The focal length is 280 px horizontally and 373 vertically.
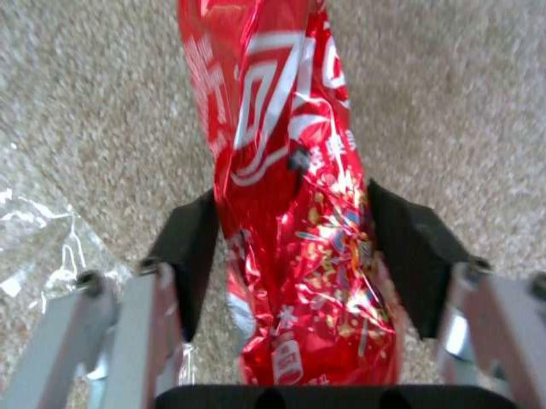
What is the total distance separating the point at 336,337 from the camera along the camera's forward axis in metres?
0.10

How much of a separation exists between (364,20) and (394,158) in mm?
50

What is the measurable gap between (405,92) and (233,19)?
8.9cm

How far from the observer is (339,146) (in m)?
0.11

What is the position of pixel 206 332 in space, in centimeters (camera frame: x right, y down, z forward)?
(-3.3, 4.7, 13.7)

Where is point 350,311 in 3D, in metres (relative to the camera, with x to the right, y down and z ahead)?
(0.028, 0.029, 0.099)

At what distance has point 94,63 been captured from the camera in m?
0.13

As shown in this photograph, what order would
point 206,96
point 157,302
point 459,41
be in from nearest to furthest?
1. point 157,302
2. point 206,96
3. point 459,41

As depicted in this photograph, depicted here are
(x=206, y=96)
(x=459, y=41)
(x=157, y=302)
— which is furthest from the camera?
(x=459, y=41)

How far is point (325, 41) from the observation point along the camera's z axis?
10.9 cm

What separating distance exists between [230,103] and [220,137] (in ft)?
0.04

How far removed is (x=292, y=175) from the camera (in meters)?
0.11

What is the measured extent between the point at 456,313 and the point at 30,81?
0.607 feet

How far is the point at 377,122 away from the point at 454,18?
0.162 ft

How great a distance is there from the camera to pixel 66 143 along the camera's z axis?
0.13m

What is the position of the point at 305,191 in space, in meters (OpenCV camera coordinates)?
(0.013, -0.004, 0.107)

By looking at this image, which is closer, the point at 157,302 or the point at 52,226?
the point at 157,302

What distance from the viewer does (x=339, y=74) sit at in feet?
0.36

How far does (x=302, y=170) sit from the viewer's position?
10.8cm

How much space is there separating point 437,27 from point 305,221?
95 millimetres

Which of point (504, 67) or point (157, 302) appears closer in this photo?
point (157, 302)

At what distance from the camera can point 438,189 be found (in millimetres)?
133

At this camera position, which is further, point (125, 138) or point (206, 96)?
point (125, 138)
